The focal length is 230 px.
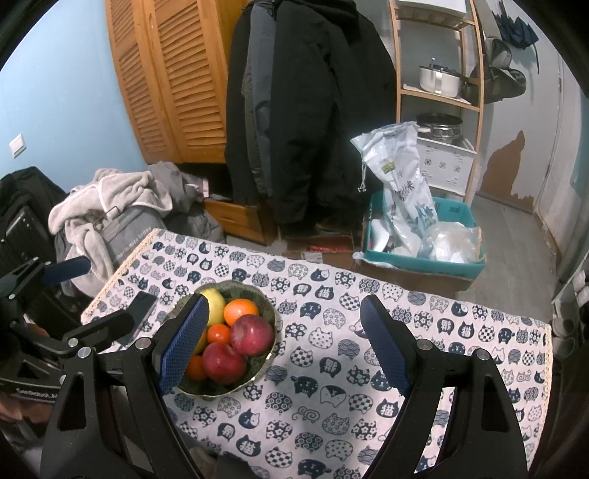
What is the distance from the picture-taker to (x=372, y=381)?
0.300 m

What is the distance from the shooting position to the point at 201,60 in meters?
0.554

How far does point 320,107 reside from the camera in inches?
19.41

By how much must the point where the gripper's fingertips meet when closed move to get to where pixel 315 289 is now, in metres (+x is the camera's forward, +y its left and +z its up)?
(0.303, -0.058, -0.062)

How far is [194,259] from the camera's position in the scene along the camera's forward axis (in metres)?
0.561

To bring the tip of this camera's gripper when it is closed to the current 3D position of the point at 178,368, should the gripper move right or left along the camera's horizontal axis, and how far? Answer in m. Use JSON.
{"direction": "left", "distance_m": 0.040}

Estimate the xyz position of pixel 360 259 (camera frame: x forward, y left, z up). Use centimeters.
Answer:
(56.1, -19.4, -5.4)

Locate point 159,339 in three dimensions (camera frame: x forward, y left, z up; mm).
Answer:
(69, 47, -38)

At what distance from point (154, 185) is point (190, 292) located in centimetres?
43.9

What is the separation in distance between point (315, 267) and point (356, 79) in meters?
0.489

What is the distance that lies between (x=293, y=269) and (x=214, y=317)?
193mm

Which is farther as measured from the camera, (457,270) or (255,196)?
(255,196)

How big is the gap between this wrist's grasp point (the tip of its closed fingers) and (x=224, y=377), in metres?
0.258

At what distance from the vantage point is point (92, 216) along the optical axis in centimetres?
56.7

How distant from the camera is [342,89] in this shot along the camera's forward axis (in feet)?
1.555

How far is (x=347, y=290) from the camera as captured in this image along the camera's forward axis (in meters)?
0.419

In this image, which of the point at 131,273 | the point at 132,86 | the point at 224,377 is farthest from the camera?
the point at 132,86

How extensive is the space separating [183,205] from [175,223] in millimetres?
87

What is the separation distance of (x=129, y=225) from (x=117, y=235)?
0.053 metres

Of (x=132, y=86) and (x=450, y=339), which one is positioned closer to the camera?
(x=450, y=339)

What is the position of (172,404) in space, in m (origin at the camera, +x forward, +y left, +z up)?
(0.284, 0.198, -0.291)

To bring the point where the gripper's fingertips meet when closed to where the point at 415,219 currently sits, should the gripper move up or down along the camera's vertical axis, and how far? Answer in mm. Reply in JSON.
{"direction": "up", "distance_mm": 87}

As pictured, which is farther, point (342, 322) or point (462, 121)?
point (462, 121)

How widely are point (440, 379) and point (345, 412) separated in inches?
12.38

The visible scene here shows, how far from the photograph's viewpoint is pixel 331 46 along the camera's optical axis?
42.1 centimetres

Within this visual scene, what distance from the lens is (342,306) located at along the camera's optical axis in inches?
15.66

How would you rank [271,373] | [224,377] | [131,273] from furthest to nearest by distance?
[131,273]
[271,373]
[224,377]
